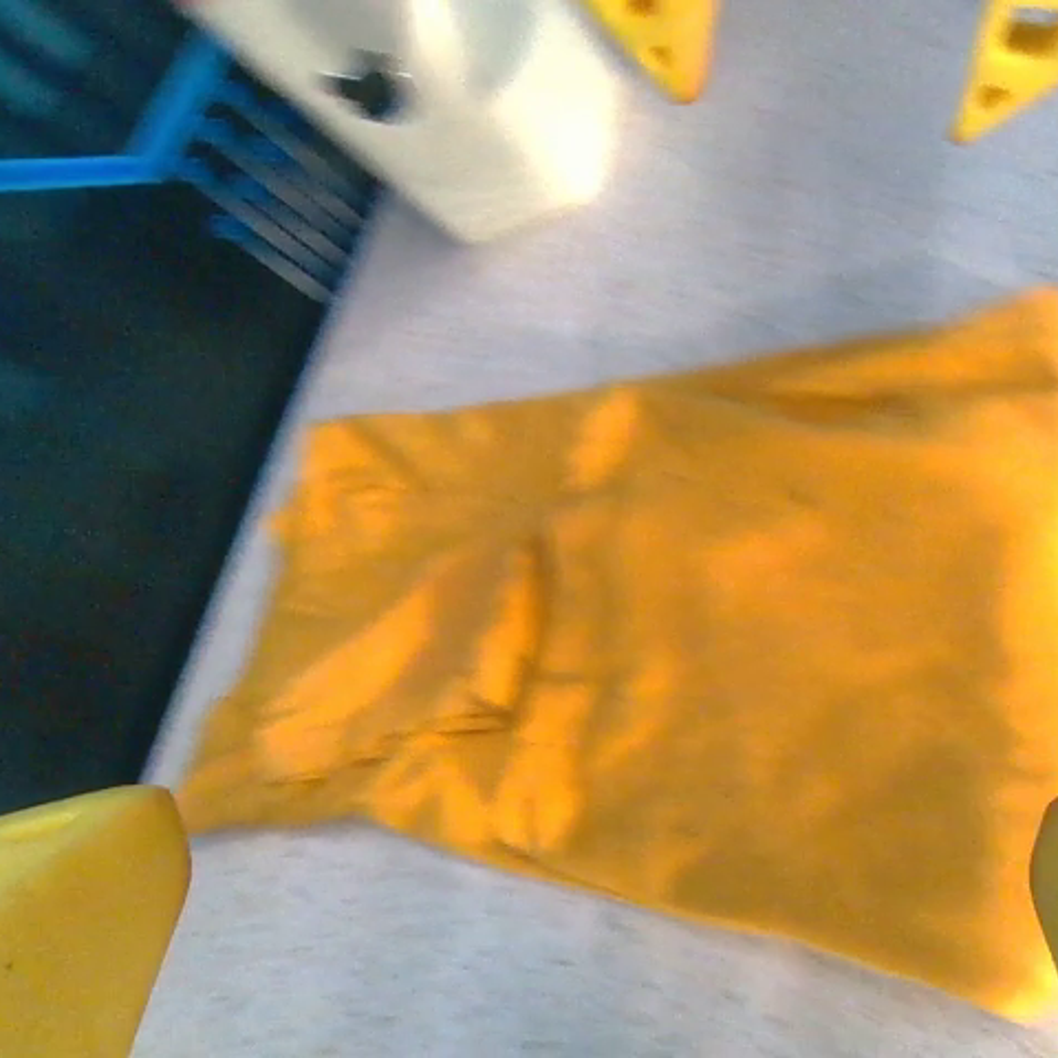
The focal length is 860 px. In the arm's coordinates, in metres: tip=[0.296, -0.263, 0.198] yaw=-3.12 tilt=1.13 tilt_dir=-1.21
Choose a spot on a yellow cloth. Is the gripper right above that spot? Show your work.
Yellow cloth: pixel (708, 644)
Spot straight below the gripper: (1017, 966)
Gap right in the picture ~ -0.082 m
Gap up in the picture ~ 0.109 m
Picture right, in the arm's axes = (cos(yaw), sin(yaw)) = (cos(-3.12), sin(-3.12)) = (-1.000, -0.022)
Picture up, in the arm's axes = (-sin(yaw), cos(yaw)) = (0.022, -1.000)
Move = gap right * picture right + gap up * picture up = -0.082 * (-1.000, -0.022) + 0.109 * (0.022, -1.000) = (0.084, -0.107) m
New position = tip + move = (0.296, -0.263) + (0.084, -0.107) = (0.380, -0.370) m
Length of the move = sqrt(0.084**2 + (-0.107)**2) = 0.136 m
Lined up (within 0.02 m)? 0.136 >= 0.02, so no
